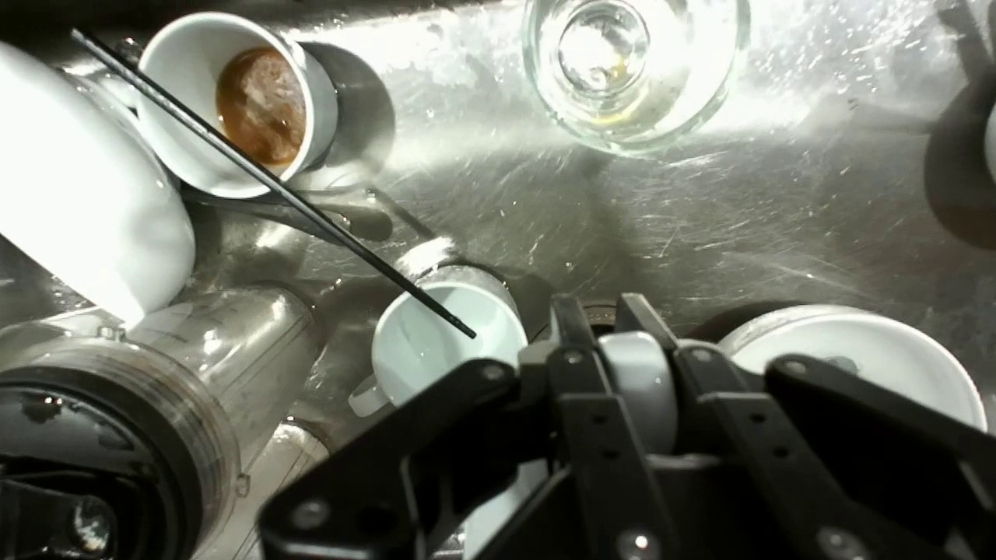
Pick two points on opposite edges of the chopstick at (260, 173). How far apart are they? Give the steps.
Actual size: about 24.1 cm
Opposite edges: (72, 30), (474, 336)
Size in pixels = sqrt((474 - 72)^2 + (336 - 30)^2) = 505 px
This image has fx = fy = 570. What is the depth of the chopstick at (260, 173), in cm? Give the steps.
Distance = focal length * actual size / size in pixels = 570 * 24.1 / 505 = 27.2 cm
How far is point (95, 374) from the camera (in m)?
0.195
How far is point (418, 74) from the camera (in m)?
0.340
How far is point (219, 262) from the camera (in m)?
0.380
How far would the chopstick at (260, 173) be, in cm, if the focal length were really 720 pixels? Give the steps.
Distance = focal length * actual size / size in pixels = 720 * 24.1 / 505 = 34.4 cm
